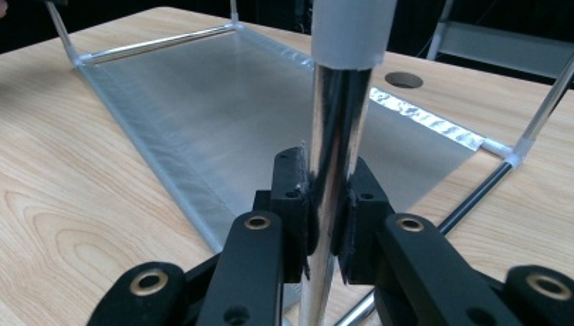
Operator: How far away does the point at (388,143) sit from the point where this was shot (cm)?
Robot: About 30.5 cm
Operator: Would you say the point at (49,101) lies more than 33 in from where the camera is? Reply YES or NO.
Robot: NO
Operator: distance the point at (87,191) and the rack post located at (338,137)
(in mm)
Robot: About 259 mm
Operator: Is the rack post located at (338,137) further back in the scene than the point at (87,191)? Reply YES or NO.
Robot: NO
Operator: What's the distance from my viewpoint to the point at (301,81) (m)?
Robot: About 0.402 m
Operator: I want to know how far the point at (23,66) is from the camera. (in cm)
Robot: About 44.2 cm
